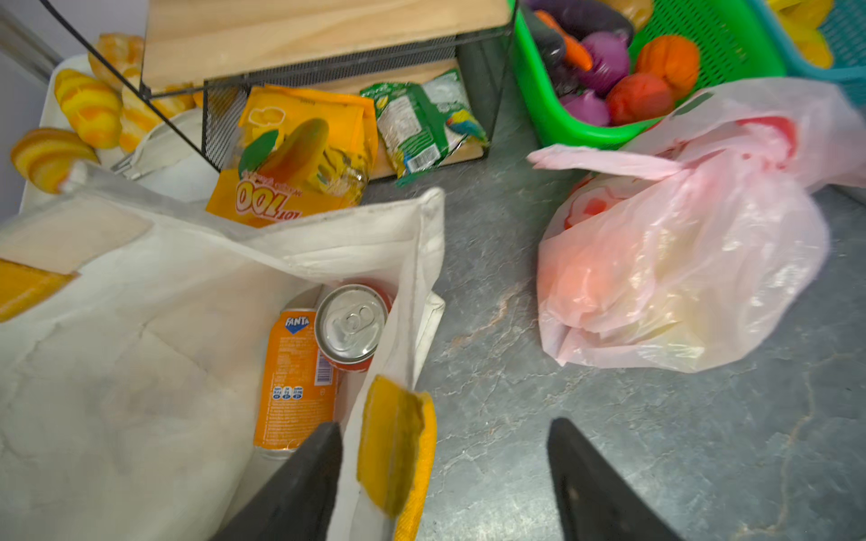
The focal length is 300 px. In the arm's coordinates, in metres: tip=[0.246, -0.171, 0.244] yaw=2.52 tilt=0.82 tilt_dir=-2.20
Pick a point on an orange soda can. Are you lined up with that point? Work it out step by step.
Orange soda can: pixel (295, 384)
Going straight down, the gripper lands at: (431, 402)
Offset right in the image ≈ -0.115 m
Offset up in the image ≈ 0.017 m
Image right, in the arm's axes = (cos(yaw), sin(yaw)) = (cos(2.52), sin(2.52)) = (-0.813, 0.582)
Image up, in the arm's axes = (-sin(yaw), cos(yaw)) = (-0.582, -0.813)
Move = offset right × image right + offset up × image up = -0.115 × (-0.813, 0.582) + 0.017 × (-0.582, -0.813) = (0.084, -0.081) m
New position = tip + move = (0.246, -0.171) + (0.084, -0.081) = (0.330, -0.252) m
Length of the move = √(0.084² + (-0.081)²) = 0.117 m
Lined up (within 0.02 m)? 0.117 ≥ 0.02, so no
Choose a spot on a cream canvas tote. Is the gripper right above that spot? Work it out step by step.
Cream canvas tote: pixel (140, 350)
Going straight down, the gripper lands at: (431, 402)
Offset right in the image ≈ -0.197 m
Offset up in the image ≈ 0.037 m
Image right, in the arm's axes = (cos(yaw), sin(yaw)) = (cos(2.52), sin(2.52)) = (-0.813, 0.582)
Image up, in the arm's axes = (-sin(yaw), cos(yaw)) = (-0.582, -0.813)
Move = offset right × image right + offset up × image up = -0.197 × (-0.813, 0.582) + 0.037 × (-0.582, -0.813) = (0.139, -0.145) m
New position = tip + move = (0.246, -0.171) + (0.139, -0.145) = (0.385, -0.316) m
Length of the move = √(0.139² + (-0.145)²) = 0.201 m
Lined up (within 0.02 m)? 0.201 ≥ 0.02, so no
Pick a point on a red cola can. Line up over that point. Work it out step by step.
Red cola can: pixel (351, 326)
Going straight down, the gripper lands at: (431, 402)
Offset right in the image ≈ -0.060 m
Offset up in the image ≈ 0.054 m
Image right, in the arm's axes = (cos(yaw), sin(yaw)) = (cos(2.52), sin(2.52)) = (-0.813, 0.582)
Image up, in the arm's axes = (-sin(yaw), cos(yaw)) = (-0.582, -0.813)
Move = offset right × image right + offset up × image up = -0.060 × (-0.813, 0.582) + 0.054 × (-0.582, -0.813) = (0.017, -0.079) m
New position = tip + move = (0.246, -0.171) + (0.017, -0.079) = (0.263, -0.250) m
Length of the move = √(0.017² + (-0.079)²) = 0.081 m
Lined up before the move (within 0.02 m)? 0.081 ≥ 0.02, so no
